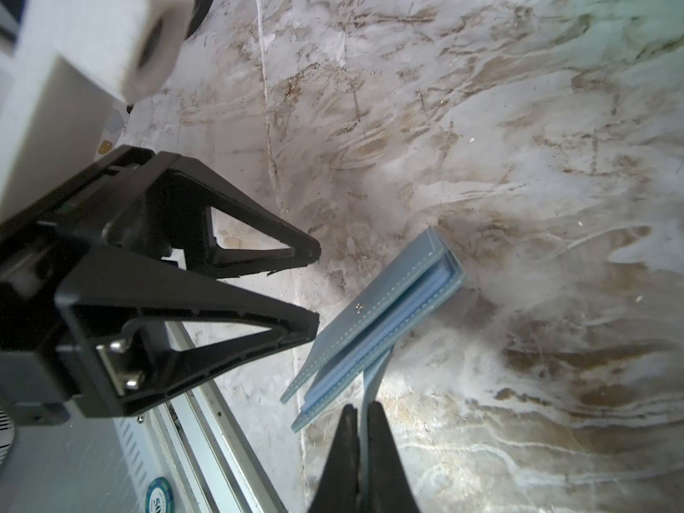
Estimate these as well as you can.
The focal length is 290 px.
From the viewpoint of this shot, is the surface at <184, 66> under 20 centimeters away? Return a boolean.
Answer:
false
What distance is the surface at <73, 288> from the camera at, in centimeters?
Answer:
8.5 centimeters
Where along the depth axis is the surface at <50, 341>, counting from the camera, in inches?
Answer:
3.8 inches
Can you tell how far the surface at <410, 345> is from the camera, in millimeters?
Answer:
176 millimeters
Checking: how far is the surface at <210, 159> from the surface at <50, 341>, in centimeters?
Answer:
27.3 centimeters
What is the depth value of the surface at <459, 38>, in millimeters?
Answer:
192 millimeters
